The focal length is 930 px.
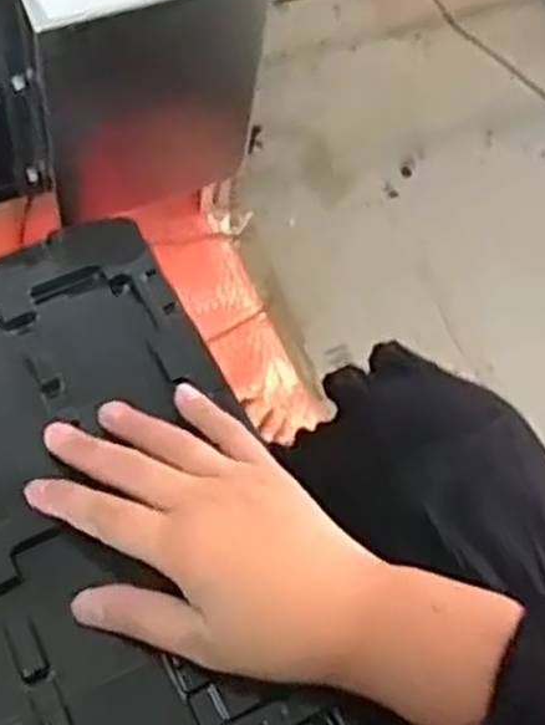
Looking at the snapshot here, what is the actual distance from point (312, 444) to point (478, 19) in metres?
1.008

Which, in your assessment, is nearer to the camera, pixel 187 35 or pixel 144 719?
pixel 144 719

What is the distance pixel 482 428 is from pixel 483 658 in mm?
188

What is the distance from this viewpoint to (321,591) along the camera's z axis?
38.1 centimetres

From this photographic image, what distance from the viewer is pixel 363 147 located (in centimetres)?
139.0

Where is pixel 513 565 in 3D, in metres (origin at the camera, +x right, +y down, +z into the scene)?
(0.118, 0.099, 0.500)

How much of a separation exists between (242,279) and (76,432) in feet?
2.642

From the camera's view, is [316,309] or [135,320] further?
[316,309]

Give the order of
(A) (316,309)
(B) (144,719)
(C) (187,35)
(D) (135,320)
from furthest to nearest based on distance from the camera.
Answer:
1. (A) (316,309)
2. (C) (187,35)
3. (D) (135,320)
4. (B) (144,719)

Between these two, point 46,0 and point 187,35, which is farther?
point 187,35

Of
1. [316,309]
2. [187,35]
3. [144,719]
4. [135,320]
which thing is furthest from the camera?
[316,309]

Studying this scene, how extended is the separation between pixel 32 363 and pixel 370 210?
3.091 ft

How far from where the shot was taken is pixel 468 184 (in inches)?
55.54

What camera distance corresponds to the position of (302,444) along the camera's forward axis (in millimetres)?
604

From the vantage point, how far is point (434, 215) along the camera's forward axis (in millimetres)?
1370

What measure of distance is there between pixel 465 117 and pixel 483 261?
0.835ft

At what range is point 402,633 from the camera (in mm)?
375

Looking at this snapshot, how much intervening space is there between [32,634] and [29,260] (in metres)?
0.190

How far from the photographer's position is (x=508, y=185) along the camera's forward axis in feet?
4.655

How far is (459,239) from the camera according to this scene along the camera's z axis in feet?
4.457

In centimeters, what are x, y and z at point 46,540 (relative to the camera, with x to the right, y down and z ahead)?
(-10.3, 7.9, 42.5)

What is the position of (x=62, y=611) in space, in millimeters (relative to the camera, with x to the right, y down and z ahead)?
(-92, 107, 414)

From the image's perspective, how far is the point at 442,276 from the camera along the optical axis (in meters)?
1.325
